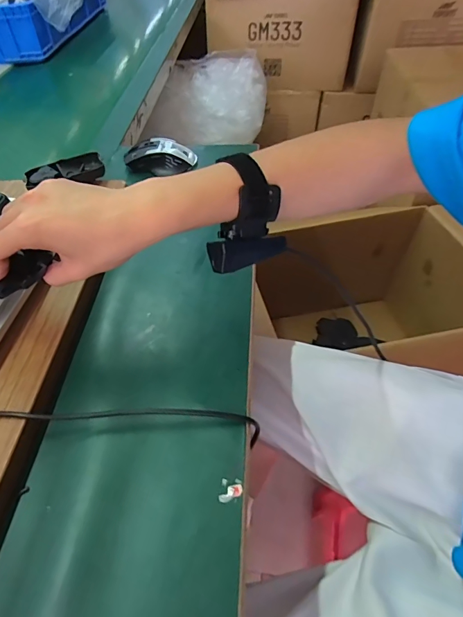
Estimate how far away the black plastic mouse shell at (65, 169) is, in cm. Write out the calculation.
Opposite edges: (25, 185), (104, 165)
Physical span ≈ 11.9 cm
Span in the image = √((104 - 25)² + (185 - 165)²) = 81 px
Focal length ≈ 390 px
Distance from the camera = focal length × physical span / span in the image = 390 × 11.9 / 81 = 57.3 cm
